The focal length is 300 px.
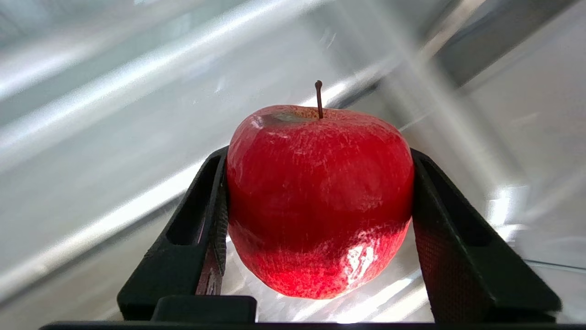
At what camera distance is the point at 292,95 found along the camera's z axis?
296 mm

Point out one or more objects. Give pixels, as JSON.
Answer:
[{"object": "red apple", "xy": [320, 202]}]

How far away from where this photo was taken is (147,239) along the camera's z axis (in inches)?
11.76
